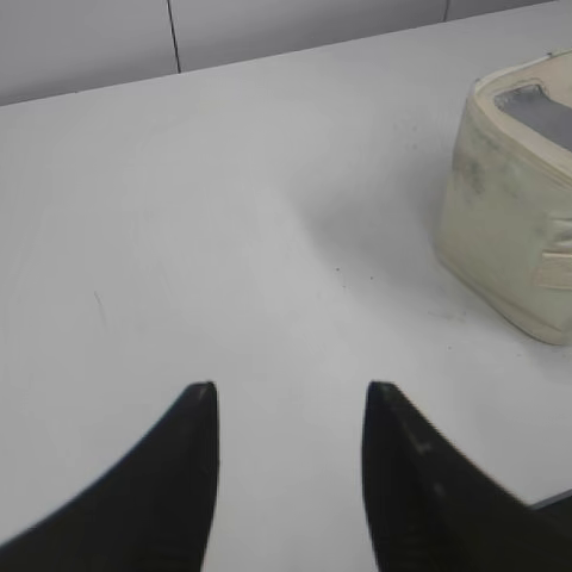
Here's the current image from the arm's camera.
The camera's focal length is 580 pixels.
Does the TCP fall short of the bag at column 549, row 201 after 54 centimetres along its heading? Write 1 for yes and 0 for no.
0
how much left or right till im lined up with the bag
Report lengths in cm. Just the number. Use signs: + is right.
15.7
